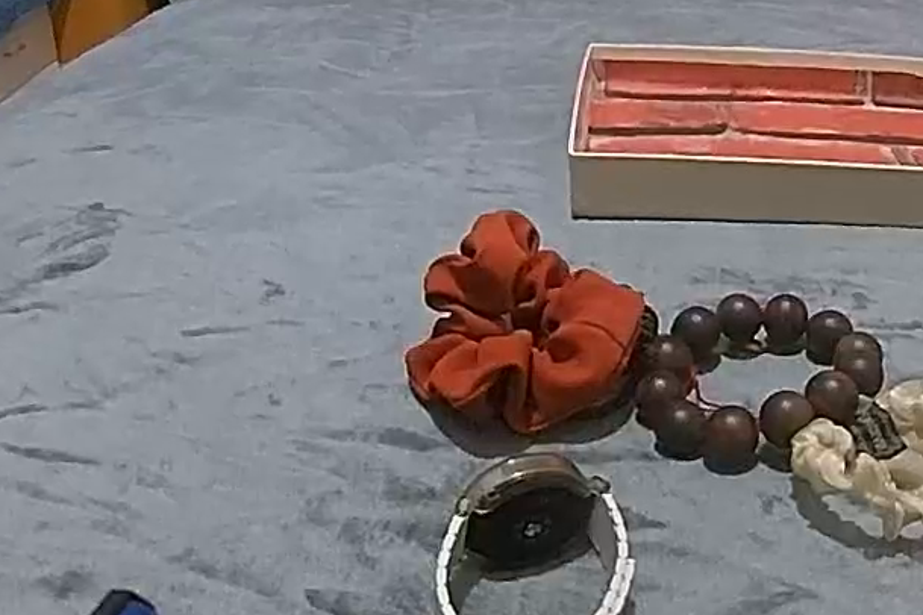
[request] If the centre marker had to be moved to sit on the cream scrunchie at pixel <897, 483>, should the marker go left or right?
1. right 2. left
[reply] 1.
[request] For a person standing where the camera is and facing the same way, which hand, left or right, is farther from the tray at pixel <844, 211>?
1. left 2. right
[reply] 1.
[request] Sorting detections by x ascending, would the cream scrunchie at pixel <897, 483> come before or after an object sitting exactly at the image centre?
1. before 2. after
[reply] 2.
